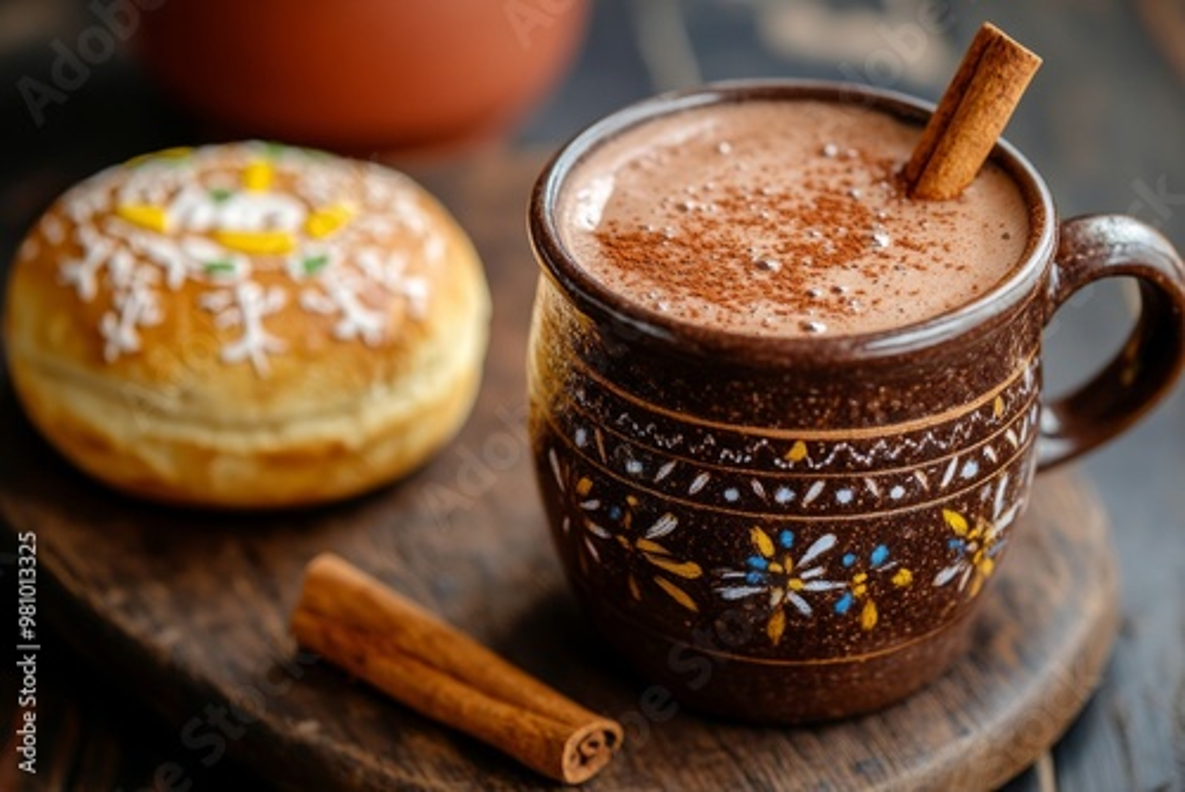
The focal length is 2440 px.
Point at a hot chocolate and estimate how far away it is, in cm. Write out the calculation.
Location: (783, 224)
Edges: (565, 200), (1025, 243)
Size in the image = sqrt((1025 - 565)**2 + (243 - 200)**2) = 462 px
Actual size ~ 7.5 cm
Distance from the camera = focal length * actual size / size in the image = 2440 * 7.5 / 462 = 39.6 cm
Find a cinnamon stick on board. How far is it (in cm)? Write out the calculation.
Location: (446, 674)
Edges: (302, 591), (605, 762)
Size in the image = sqrt((605 - 302)**2 + (762 - 591)**2) = 348 px
Actual size ~ 6.0 cm
Distance from the camera = focal length * actual size / size in the image = 2440 * 6.0 / 348 = 42.1 cm
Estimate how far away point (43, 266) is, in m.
0.475
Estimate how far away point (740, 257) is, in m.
0.388
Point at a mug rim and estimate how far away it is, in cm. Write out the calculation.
Location: (780, 345)
Edges: (529, 216), (1051, 254)
Size in the image = sqrt((1051 - 529)**2 + (254 - 216)**2) = 523 px
Actual size ~ 8.1 cm
Distance from the camera = focal length * actual size / size in the image = 2440 * 8.1 / 523 = 37.8 cm
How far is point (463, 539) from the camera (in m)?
0.461
